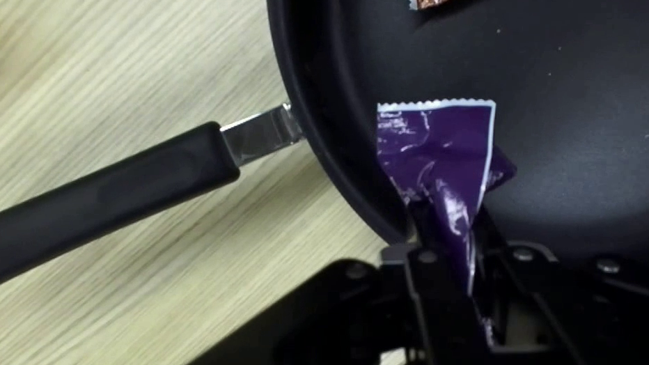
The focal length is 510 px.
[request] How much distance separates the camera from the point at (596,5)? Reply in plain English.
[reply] The point at (596,5) sits about 24.1 centimetres away.
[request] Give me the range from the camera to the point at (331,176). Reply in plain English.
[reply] It's 20.7 centimetres away.
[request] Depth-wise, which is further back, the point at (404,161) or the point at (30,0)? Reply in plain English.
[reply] The point at (30,0) sits farther back.
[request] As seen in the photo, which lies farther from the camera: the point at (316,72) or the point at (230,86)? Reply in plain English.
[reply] The point at (230,86) is farther.
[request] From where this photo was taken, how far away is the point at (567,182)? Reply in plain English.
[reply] Approximately 25.2 centimetres.
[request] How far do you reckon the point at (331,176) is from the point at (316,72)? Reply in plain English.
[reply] Close to 5.9 centimetres.
